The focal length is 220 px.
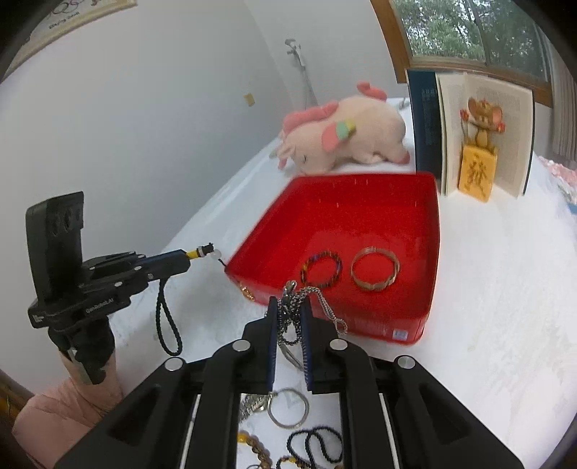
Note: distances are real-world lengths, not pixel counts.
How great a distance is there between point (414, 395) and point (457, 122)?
15.12 inches

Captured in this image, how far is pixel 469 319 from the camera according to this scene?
175 millimetres

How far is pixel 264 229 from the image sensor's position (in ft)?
1.138

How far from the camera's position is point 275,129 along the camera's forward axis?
1.620m

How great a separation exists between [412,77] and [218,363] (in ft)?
1.319

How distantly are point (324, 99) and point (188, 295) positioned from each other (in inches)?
72.74

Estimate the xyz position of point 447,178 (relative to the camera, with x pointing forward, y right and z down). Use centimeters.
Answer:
(28.4, 26.4, -11.2)

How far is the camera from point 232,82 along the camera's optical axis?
3.904 feet

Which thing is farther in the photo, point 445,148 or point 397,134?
point 397,134

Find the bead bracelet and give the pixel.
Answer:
(322,270)

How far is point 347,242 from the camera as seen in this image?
1.080 ft

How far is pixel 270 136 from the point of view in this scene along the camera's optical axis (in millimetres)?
1593

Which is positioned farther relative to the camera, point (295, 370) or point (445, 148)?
point (445, 148)

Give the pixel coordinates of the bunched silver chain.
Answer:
[294,307]

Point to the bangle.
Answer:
(375, 269)

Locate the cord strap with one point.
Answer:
(168,325)

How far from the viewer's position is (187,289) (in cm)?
39.9

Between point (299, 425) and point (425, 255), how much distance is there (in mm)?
258

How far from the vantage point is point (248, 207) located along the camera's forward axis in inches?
20.58

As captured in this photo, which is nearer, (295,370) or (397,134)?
(295,370)

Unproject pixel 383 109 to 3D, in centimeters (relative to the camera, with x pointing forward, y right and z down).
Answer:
(36.0, 19.6, -28.1)
